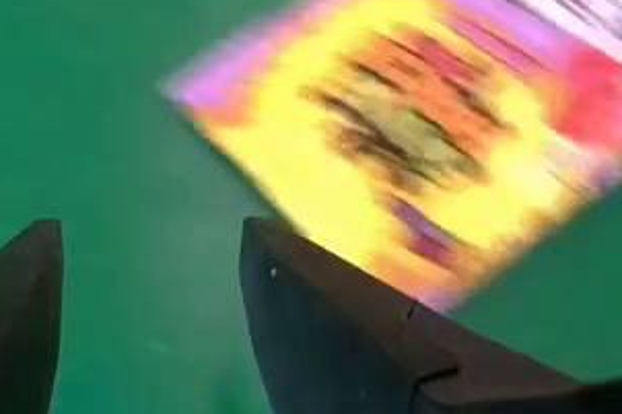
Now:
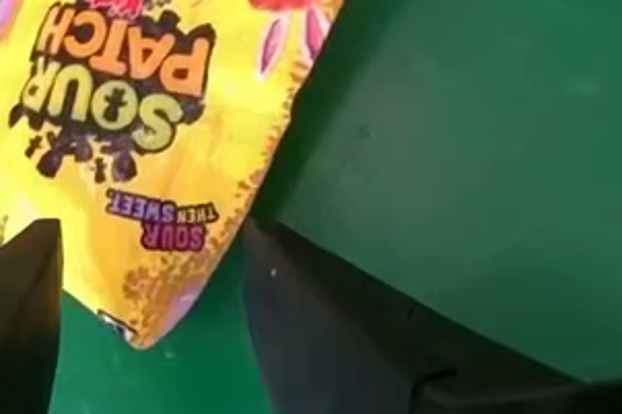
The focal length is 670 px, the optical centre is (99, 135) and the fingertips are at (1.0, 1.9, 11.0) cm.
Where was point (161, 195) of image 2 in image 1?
[436, 220]
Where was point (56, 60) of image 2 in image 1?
[376, 78]
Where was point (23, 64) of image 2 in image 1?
[330, 62]
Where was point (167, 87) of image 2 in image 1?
[464, 148]
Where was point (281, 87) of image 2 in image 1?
[556, 191]
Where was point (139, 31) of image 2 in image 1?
[457, 96]
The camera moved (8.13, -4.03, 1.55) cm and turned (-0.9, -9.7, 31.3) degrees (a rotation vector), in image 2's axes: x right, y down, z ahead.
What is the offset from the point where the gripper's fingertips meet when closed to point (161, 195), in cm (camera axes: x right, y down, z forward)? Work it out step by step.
In image 1: (436, 220)
Lens distortion: small
Corrected for the turn = (436, 220) rotated by (0.9, 9.7, -31.3) degrees = (579, -22)
Shift in x = 579 - 161 = 418 px
Pixels from centre = 579 - 99 = 480 px
Depth = (focal length · move right - pixels from centre · move ahead) / shift = (670 · 8.13 - 480 · 1.55) / 418 = (5447.1 - 744) / 418 = 4703.1 / 418 = 11.3 cm
Right of the camera = (x - centre x) · depth / focal length = (161 - 99) · 11.3 / 670 = 1.0 cm
Down from the camera = (y - centre y) · depth / focal length = (195 - 135) · 11.3 / 670 = 1.0 cm
Offset = (right, down, depth) - fingertips = (1.0, 1.0, 11.3) - (1.0, 1.9, 11.0) = (0.0, -0.9, 0.3) cm
Between the fingers? maybe
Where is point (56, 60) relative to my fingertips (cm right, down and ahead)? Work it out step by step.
In image 1: (376, 78)
Lens distortion: small
Corrected for the turn = (376, 78) rotated by (0.9, 9.7, -31.3) degrees = (434, -117)
Shift in x = 434 - 56 = 378 px
Pixels from centre = 434 - 99 = 335 px
Depth = (focal length · move right - pixels from centre · move ahead) / shift = (670 · 8.13 - 335 · 1.55) / 378 = (5447.1 - 519.25) / 378 = 4927.85 / 378 = 13.0 cm
Right of the camera = (x - centre x) · depth / focal length = (56 - 99) · 13.0 / 670 = -0.8 cm
Down from the camera = (y - centre y) · depth / focal length = (60 - 135) · 13.0 / 670 = -1.5 cm
Offset = (right, down, depth) - fingertips = (-0.8, -1.5, 13.0) - (1.0, 1.9, 11.0) = (-1.8, -3.4, 2.0) cm
Between the fingers? no
